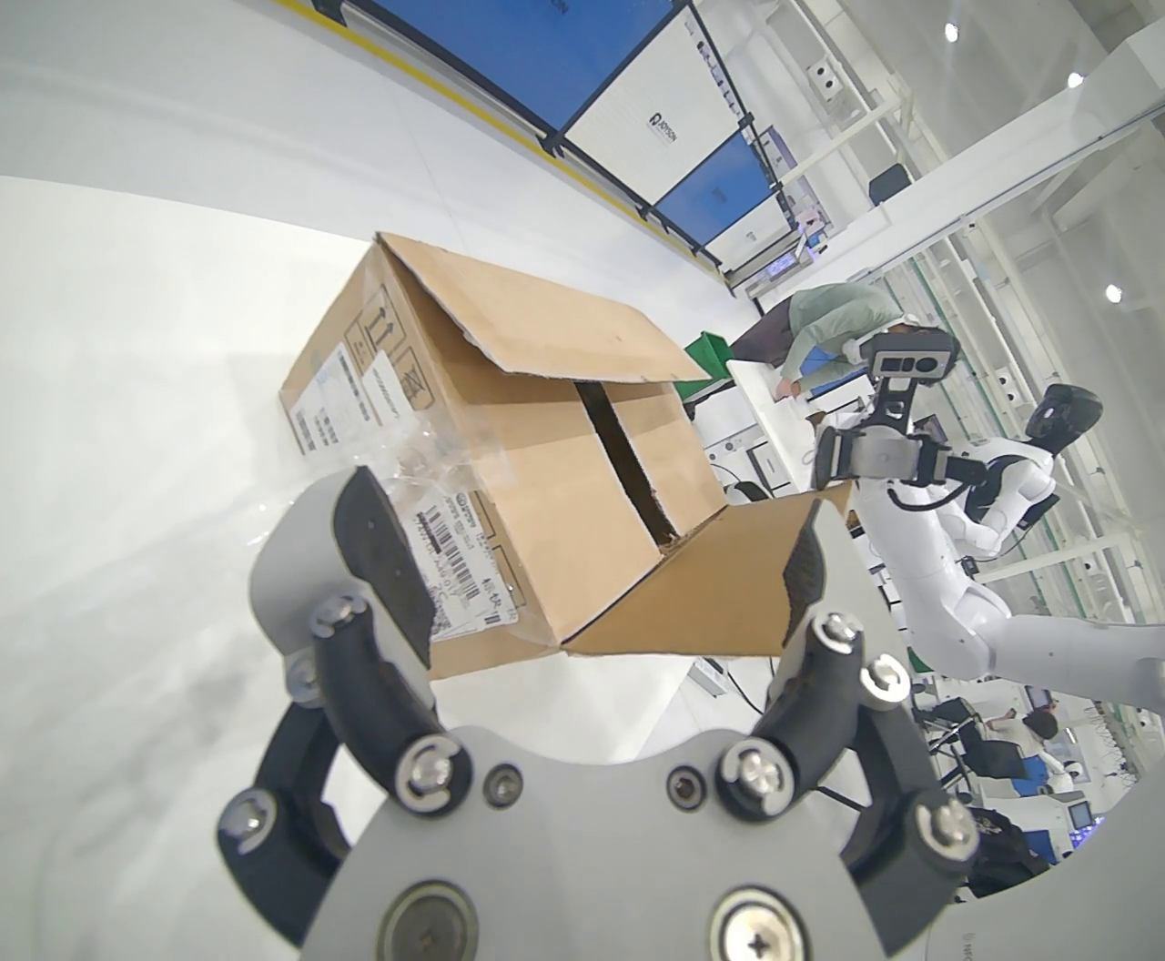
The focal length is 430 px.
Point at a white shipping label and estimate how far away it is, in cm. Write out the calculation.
Location: (447, 539)
Edge pixels: (441, 495), (476, 632)
Apparent size = √((476 − 441)² + (632 − 495)²) = 141 px
True size ≈ 7.6 cm
Distance = focal length × true size ÷ apparent size = 430 × 7.6 ÷ 141 = 23.2 cm
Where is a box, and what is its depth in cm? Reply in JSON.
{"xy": [592, 531], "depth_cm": 25.5}
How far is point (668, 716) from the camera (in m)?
1.513
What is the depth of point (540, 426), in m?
0.258
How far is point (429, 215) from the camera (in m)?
1.618
